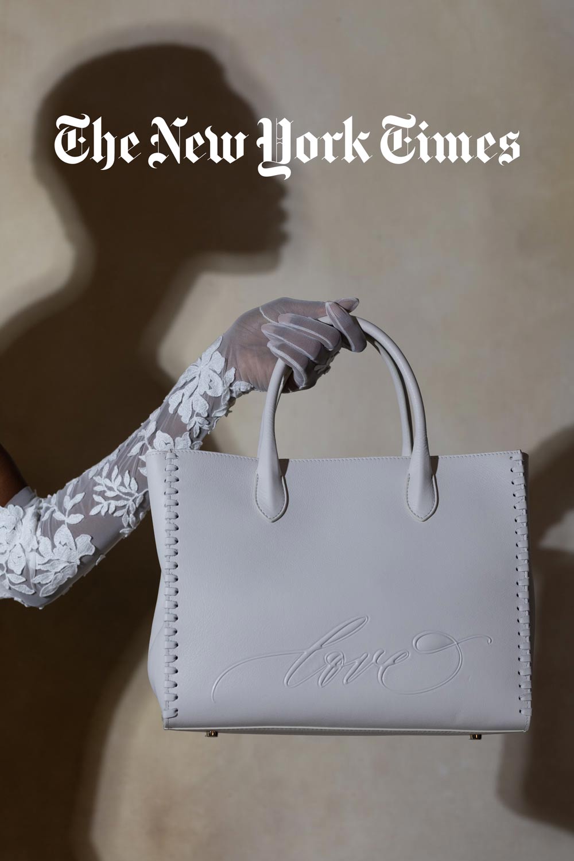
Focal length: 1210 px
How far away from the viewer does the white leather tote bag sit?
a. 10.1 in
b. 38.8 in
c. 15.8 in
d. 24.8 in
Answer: b.
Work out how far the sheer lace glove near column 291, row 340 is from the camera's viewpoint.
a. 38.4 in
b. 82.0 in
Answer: a.
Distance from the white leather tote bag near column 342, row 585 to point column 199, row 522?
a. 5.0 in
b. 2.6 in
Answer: a.
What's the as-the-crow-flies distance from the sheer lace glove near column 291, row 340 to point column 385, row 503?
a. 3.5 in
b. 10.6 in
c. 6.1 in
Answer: c.
